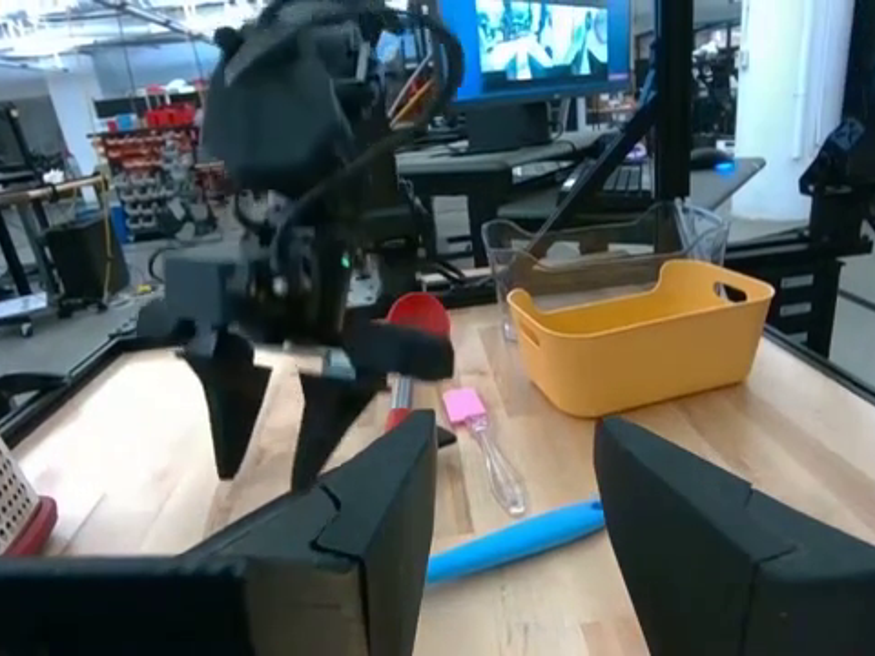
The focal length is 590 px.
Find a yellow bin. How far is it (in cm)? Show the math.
Position in the image: (629, 352)
Edges: (524, 359), (766, 314)
Apparent span = √((766 − 524)² + (359 − 314)²) = 246 px
Physical span ≈ 20.2 cm
Depth = focal length × physical span ÷ apparent span = 590 × 20.2 ÷ 246 = 48.4 cm
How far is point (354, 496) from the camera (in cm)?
7.1
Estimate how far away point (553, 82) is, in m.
1.021
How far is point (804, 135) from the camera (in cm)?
341.2
